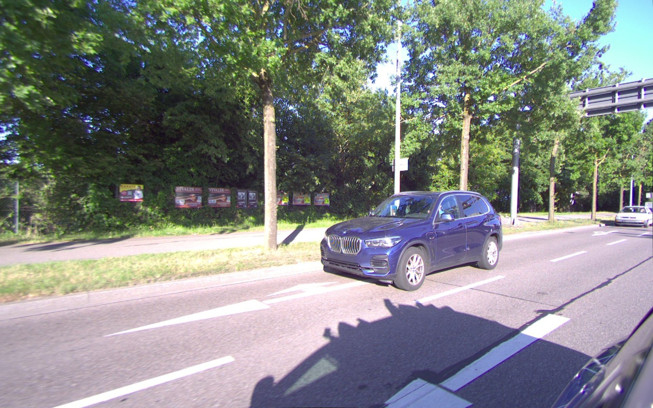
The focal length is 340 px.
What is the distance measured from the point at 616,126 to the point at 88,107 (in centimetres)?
3454

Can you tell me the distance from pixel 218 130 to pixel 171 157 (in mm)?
2204

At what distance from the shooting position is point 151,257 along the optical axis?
25.7 feet

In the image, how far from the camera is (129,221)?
12.3 m

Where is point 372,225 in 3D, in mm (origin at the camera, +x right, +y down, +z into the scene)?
(904, 449, 6089)

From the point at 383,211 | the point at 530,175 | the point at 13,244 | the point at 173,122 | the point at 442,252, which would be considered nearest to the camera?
the point at 442,252

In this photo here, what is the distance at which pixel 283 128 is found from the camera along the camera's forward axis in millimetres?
17001

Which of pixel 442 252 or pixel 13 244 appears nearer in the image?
pixel 442 252

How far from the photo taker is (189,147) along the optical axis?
1485 centimetres

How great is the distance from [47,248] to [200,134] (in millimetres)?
7145

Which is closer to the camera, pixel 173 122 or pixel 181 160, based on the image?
pixel 173 122

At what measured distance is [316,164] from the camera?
17.2m

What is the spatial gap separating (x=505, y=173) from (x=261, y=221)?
110ft

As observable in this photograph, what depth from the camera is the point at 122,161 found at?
12.1 metres

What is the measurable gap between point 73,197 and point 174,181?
11.7 ft

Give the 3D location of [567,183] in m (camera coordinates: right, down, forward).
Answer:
(32.89, -2.22, 45.27)

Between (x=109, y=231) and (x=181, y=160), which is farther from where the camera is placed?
(x=181, y=160)

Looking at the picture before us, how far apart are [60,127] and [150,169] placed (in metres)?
3.06

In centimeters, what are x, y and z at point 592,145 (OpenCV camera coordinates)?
(2034, -396, 2535)

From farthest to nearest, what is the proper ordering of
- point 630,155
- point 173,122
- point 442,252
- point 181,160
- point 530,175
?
point 530,175 > point 630,155 > point 181,160 > point 173,122 > point 442,252

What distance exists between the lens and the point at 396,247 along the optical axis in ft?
18.4

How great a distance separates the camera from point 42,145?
397 inches

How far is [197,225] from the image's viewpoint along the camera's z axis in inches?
561
